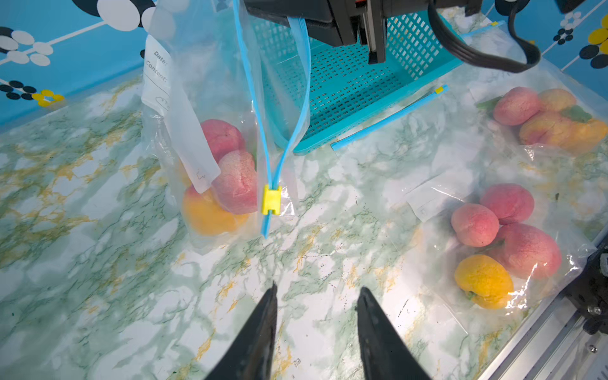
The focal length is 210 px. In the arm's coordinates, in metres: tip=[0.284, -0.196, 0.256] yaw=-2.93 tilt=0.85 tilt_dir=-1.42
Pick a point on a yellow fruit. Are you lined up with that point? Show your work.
Yellow fruit: at (482, 277)
Going straight down, the gripper lands at: (302, 278)
Offset right in the image ≈ 0.240 m
Offset up in the image ≈ 0.002 m
Image right, in the arm's axes = (cos(yaw), sin(yaw)) = (cos(-2.93), sin(-2.93)) = (-0.978, -0.210)
Image up, in the arm's axes = (-sin(yaw), cos(yaw)) = (0.210, -0.978)
Move = offset right * image right + offset up * image up = 0.240 * (-0.978, -0.210) + 0.002 * (0.210, -0.978) = (-0.234, -0.052) m
New position = tip + move = (0.284, -0.196) + (-0.234, -0.052) = (0.050, -0.248) m
Length of the move = sqrt((-0.234)^2 + (-0.052)^2) = 0.240 m
Lined up (within 0.02 m)? 0.240 >= 0.02, so no
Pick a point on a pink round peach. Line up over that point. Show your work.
Pink round peach: at (528, 254)
Going straight down, the gripper lands at: (302, 278)
Offset right in the image ≈ 0.300 m
Offset up in the image ≈ 0.029 m
Image right, in the arm's axes = (cos(yaw), sin(yaw)) = (cos(-2.93), sin(-2.93)) = (-0.978, -0.210)
Image up, in the arm's axes = (-sin(yaw), cos(yaw)) = (0.210, -0.978)
Move = offset right * image right + offset up * image up = 0.300 * (-0.978, -0.210) + 0.029 * (0.210, -0.978) = (-0.287, -0.091) m
New position = tip + move = (0.284, -0.196) + (-0.287, -0.091) = (-0.003, -0.287) m
Length of the move = sqrt((-0.287)^2 + (-0.091)^2) = 0.301 m
Lined up before the move (within 0.02 m)? 0.301 >= 0.02, so no
